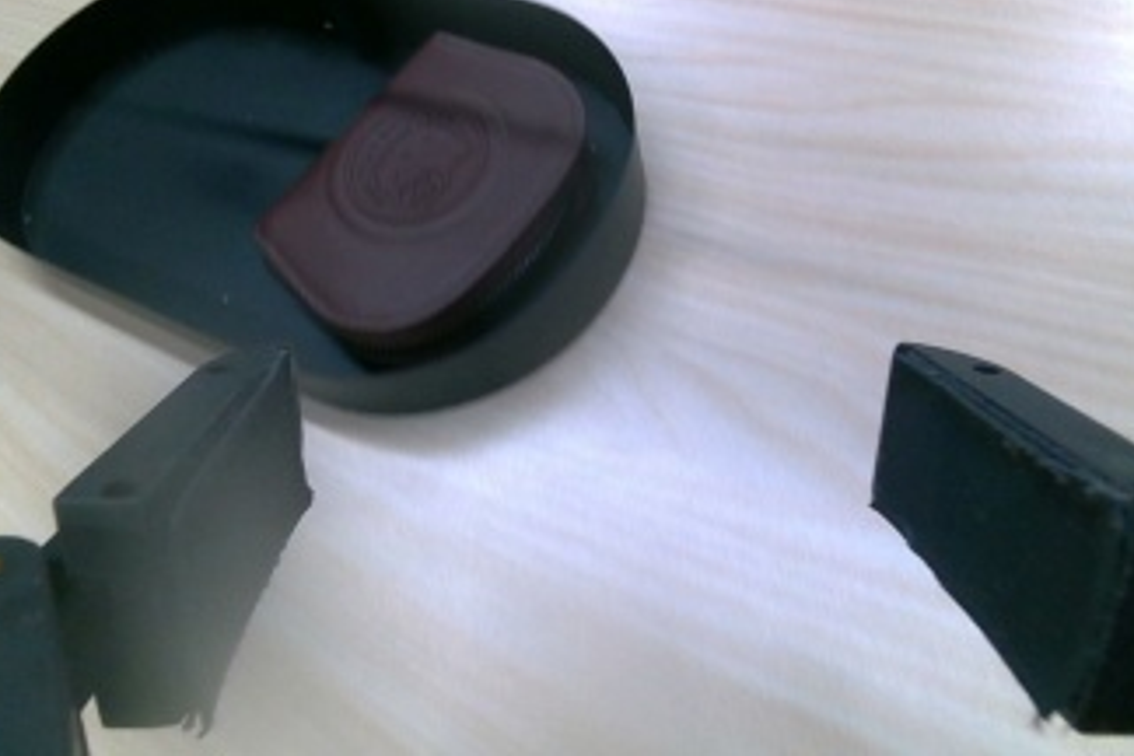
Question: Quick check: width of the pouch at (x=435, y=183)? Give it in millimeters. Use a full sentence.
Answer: To grasp the pouch at (x=435, y=183), the gripper must open about 107 mm.

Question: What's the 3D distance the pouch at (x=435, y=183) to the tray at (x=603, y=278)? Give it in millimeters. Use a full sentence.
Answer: As the crow flies, the pouch at (x=435, y=183) to the tray at (x=603, y=278) is 60 mm.

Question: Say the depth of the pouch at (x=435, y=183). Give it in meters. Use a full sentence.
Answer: The pouch at (x=435, y=183) has a depth from the camera of 0.237 m.

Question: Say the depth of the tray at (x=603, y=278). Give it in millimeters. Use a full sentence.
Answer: The estimated depth of the tray at (x=603, y=278) from the camera is 226 mm.

